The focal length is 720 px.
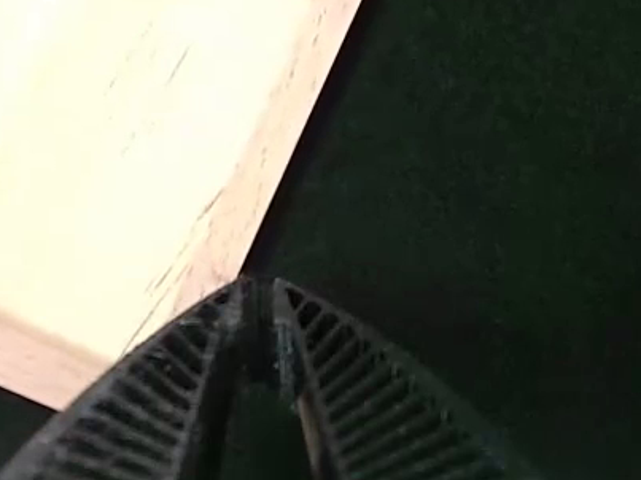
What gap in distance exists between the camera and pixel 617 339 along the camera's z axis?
17.7 centimetres

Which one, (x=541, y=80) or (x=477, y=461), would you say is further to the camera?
(x=541, y=80)

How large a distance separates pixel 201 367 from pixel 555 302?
0.325 feet

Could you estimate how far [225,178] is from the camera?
0.16 m

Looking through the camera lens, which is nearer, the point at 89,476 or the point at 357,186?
the point at 89,476

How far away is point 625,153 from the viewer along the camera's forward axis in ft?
0.60

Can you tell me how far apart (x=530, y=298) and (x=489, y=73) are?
0.06m

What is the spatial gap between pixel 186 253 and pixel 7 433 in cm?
4.9

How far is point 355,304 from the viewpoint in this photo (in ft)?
0.53

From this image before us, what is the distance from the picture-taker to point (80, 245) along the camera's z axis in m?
0.15

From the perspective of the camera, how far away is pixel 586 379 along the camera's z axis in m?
0.17

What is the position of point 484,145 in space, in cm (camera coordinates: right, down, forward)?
(4.0, -2.3, 17.4)

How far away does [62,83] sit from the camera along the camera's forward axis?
153 mm

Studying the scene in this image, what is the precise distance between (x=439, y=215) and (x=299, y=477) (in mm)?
66

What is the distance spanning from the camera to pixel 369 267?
16.5 centimetres

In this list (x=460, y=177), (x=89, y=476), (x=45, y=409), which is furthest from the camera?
(x=460, y=177)

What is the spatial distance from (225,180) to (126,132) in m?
0.02

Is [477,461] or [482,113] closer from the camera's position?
[477,461]

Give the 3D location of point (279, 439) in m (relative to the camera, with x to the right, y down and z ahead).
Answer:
(-0.009, 0.042, 0.156)

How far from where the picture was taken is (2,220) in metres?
0.15

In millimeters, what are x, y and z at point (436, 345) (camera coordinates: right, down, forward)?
(26, 24, 166)

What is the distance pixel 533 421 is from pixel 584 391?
0.59 inches

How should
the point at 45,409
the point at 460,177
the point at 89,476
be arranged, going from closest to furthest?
the point at 89,476, the point at 45,409, the point at 460,177
